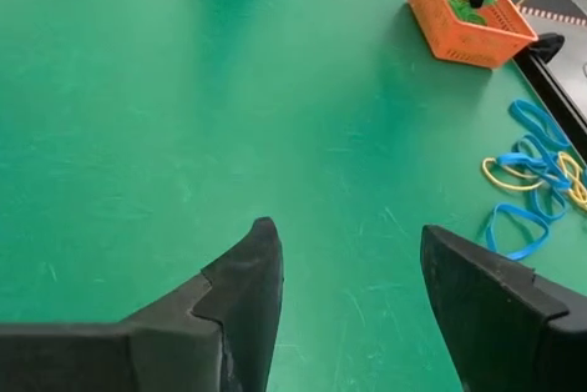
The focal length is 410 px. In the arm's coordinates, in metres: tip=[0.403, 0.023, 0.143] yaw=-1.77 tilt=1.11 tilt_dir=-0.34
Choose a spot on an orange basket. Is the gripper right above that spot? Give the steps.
Orange basket: at (482, 46)
Where the gripper would land: (263, 379)
Error right in the picture ≈ 0.206 m
Error up in the picture ≈ 0.346 m
Picture right, in the arm's axes = (cos(yaw), sin(yaw)) = (cos(-1.77), sin(-1.77)) = (-0.198, -0.980)
Picture up, in the arm's axes = (-sin(yaw), cos(yaw)) = (0.980, -0.198)
Move = error right · picture right + error up · picture up = 0.206 · (-0.198, -0.980) + 0.346 · (0.980, -0.198) = (0.298, -0.270) m
Target = tip + move = (0.403, 0.023) + (0.298, -0.270) = (0.701, -0.247) m
Length of the move = √(0.298² + (-0.270)²) = 0.402 m
Lined up (within 0.02 m)? 0.402 ≥ 0.02, so no
